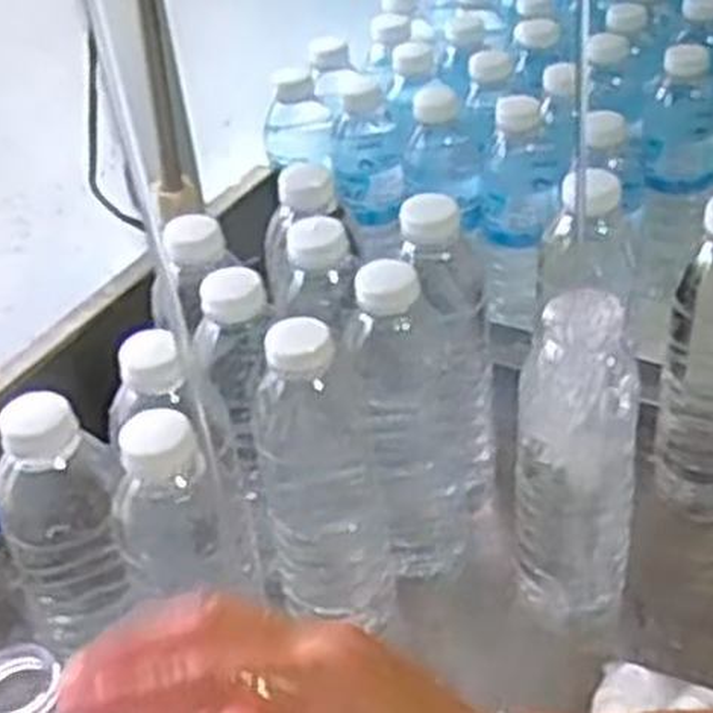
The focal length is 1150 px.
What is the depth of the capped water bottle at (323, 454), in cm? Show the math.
Opposite edges: (293, 317), (341, 620)
Real size ≈ 16.0 cm
Apparent size = √((341 - 293)² + (620 - 317)²) = 307 px
Depth = focal length · real size / apparent size = 1150 · 16.0 / 307 = 59.9 cm
